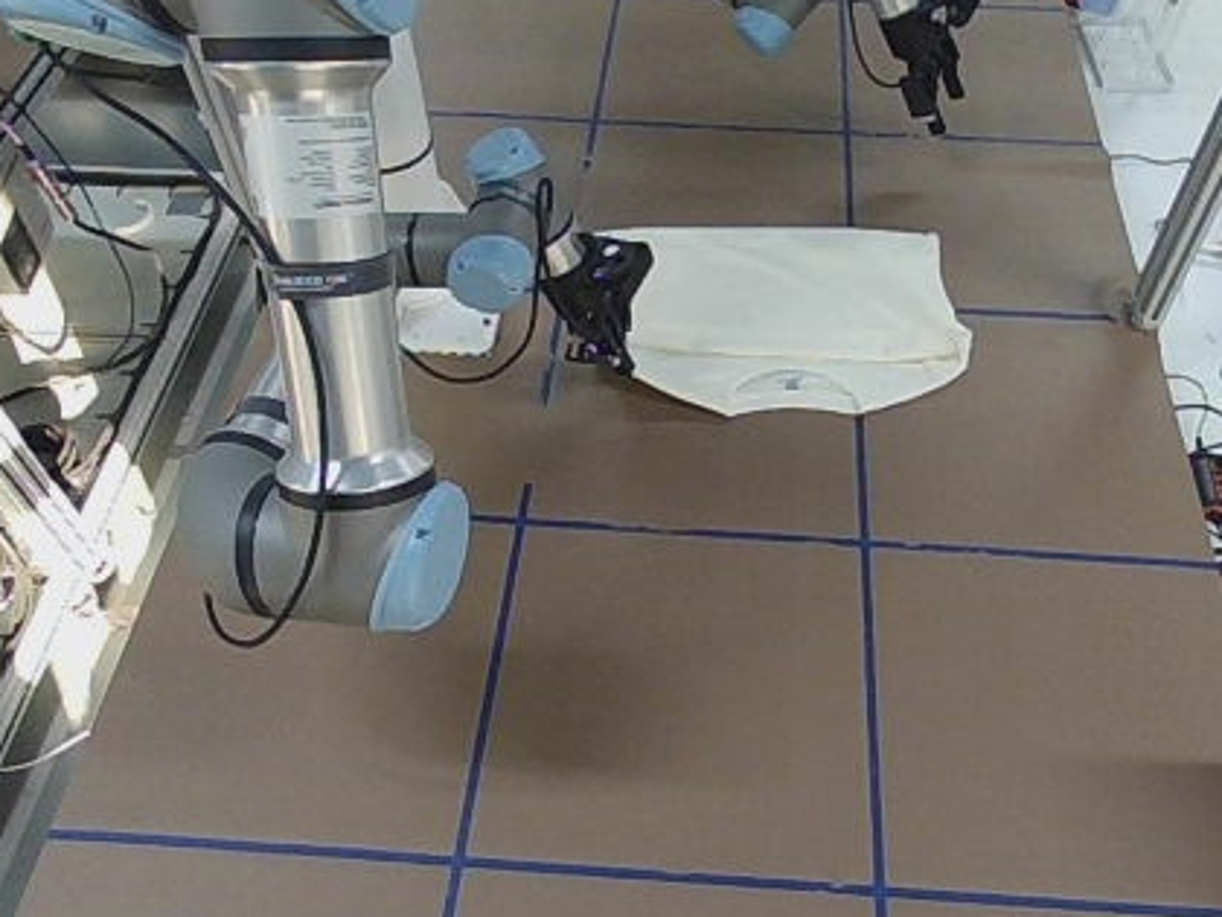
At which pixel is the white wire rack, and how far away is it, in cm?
(1127, 45), 200.7 cm
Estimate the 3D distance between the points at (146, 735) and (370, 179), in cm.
66.5
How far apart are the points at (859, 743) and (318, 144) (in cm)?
73.9
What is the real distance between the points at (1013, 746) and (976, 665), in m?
0.10
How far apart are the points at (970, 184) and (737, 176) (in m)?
0.35
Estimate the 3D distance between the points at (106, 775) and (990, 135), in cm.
152.7
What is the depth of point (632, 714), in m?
1.11
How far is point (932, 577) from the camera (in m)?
1.21
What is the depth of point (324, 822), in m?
1.04
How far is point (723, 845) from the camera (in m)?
1.03
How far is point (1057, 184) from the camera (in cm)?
162.5
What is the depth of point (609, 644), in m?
1.16
